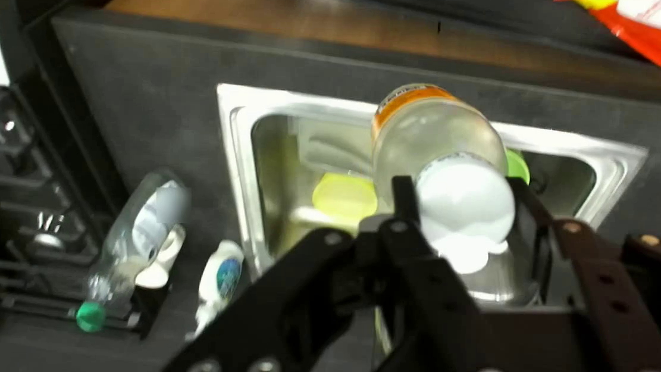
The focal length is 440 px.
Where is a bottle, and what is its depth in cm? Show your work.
Location: (152, 213)
Opposite edges: (79, 327), (175, 176)
Apparent size = sqrt((175 - 79)**2 + (327 - 176)**2) = 179 px
True size ~ 23.8 cm
Distance = focal length * true size / apparent size = 440 * 23.8 / 179 = 58.5 cm
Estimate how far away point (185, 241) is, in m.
0.82
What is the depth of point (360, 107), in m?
0.54
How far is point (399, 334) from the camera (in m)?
0.10
